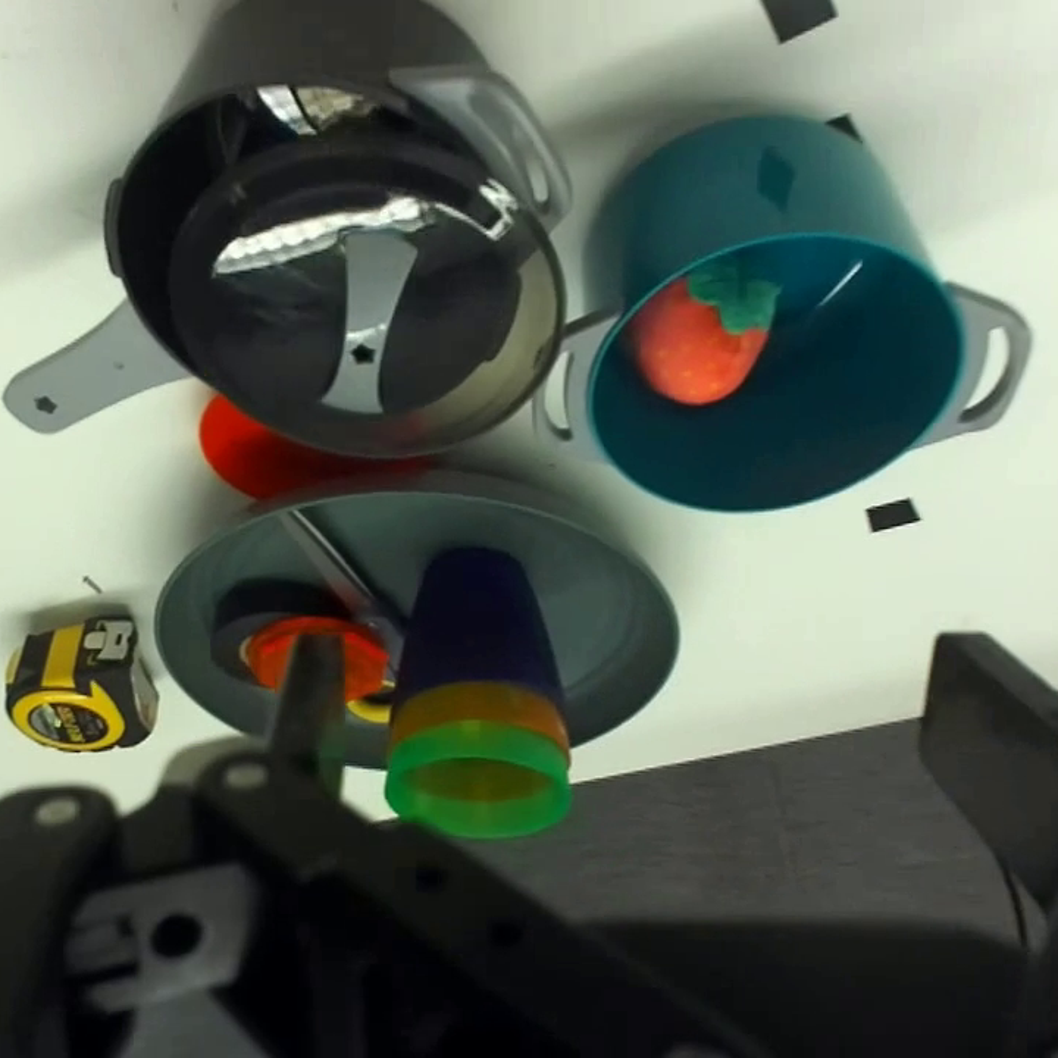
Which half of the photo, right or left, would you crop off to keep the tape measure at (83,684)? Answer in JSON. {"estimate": "right"}
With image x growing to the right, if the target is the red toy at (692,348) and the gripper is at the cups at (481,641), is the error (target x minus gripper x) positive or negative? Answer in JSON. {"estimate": "positive"}
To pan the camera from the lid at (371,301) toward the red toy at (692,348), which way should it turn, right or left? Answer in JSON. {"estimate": "right"}
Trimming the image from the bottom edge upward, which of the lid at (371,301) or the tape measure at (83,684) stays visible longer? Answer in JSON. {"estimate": "the lid"}
